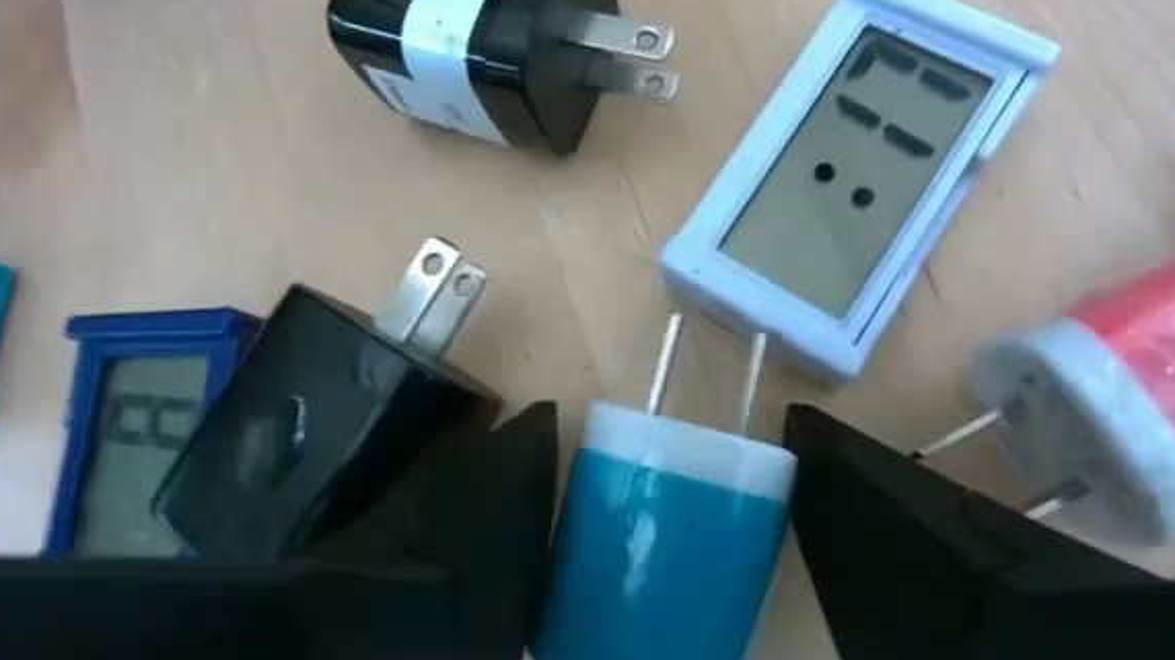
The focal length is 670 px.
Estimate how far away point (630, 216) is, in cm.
12.2
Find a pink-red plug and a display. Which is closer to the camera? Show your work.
Pink-red plug: at (1157, 381), depth ≈ 7.2 cm
Display: at (859, 165), depth ≈ 10.4 cm
Comparison: 7.2 < 10.4
Answer: pink-red plug
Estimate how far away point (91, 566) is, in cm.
3.6
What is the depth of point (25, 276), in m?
0.142
